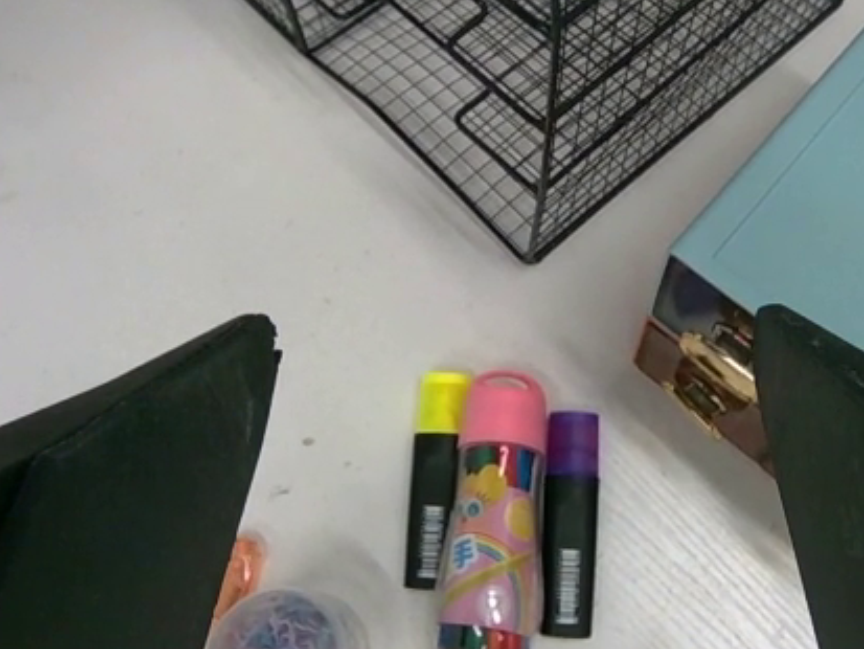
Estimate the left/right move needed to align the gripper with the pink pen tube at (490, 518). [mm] Estimate: 18 millimeters to the left.
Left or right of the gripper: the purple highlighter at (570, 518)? I'm going with right.
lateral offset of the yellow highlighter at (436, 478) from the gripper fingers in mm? Approximately 47 millimeters to the left.
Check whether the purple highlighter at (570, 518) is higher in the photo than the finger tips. No.
